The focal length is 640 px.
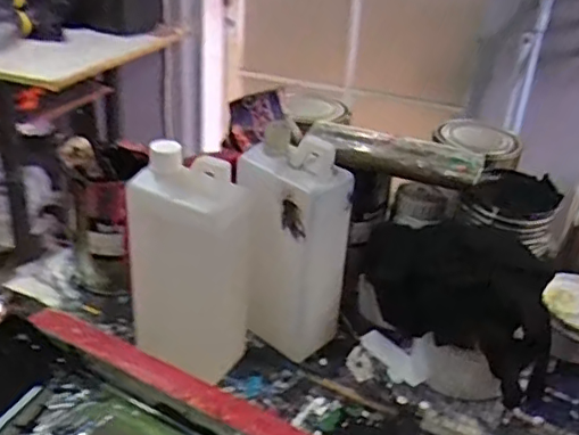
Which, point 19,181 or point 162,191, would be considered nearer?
point 162,191

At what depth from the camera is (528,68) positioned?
2073 mm

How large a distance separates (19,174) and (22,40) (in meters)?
0.376

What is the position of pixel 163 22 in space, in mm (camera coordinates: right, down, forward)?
(-415, -642, 2129)

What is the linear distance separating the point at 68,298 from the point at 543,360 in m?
0.521

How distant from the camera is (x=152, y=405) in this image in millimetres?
575

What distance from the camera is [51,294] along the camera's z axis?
72.5 cm

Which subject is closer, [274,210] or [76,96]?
[274,210]

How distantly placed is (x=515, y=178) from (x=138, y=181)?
0.420 m

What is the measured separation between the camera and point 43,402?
1.914 ft

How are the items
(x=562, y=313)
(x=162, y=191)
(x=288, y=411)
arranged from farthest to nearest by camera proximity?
(x=562, y=313)
(x=288, y=411)
(x=162, y=191)

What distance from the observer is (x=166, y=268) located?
589 millimetres

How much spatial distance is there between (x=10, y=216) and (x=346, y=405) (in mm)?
1522

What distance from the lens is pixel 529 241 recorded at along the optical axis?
0.687m

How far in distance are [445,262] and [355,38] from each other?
61.43 inches

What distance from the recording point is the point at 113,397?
0.586 meters

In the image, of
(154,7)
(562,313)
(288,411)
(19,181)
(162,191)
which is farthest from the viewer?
(154,7)

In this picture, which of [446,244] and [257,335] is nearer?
[446,244]

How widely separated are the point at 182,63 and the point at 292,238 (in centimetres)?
181.2

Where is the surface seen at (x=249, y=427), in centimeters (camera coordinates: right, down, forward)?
(-3.3, 17.5, 53.9)

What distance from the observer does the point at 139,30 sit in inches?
80.54

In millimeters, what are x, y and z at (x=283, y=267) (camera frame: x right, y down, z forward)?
(-5, 46, 604)

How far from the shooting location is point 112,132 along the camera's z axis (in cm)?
218.2
